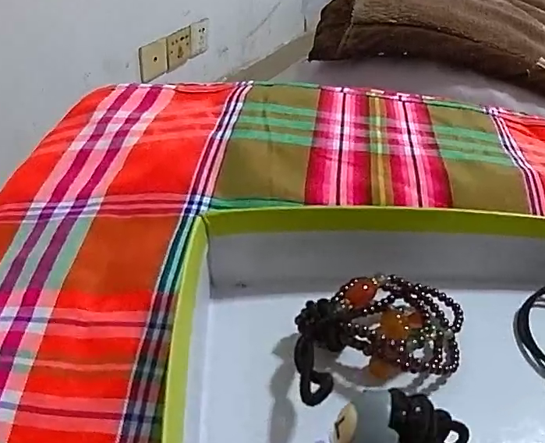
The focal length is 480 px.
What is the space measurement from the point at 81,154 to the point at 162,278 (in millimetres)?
115

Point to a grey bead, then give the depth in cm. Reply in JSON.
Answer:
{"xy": [376, 427], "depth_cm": 9.6}

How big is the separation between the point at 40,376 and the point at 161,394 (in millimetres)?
47

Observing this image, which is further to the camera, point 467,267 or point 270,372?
point 467,267

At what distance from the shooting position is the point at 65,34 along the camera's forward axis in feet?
2.621

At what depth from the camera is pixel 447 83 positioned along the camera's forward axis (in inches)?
14.90

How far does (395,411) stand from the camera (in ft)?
0.328

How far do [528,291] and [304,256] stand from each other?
0.093 metres

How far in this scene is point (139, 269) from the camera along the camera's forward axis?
0.606 ft

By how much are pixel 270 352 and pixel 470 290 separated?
0.268 feet

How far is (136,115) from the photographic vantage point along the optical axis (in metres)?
0.281

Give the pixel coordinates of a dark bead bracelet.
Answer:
(383,329)

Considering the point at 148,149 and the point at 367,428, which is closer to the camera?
the point at 367,428

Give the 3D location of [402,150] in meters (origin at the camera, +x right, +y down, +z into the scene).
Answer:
(0.066, -0.039, 0.244)

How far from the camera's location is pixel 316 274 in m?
0.173

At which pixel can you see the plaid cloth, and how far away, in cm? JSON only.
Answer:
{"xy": [9, 368], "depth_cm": 15.1}

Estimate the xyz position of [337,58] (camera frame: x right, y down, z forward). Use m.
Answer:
(0.052, -0.151, 0.421)

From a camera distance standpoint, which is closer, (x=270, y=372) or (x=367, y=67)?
(x=270, y=372)

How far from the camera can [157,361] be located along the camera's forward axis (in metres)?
0.153

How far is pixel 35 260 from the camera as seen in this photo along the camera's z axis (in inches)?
7.58
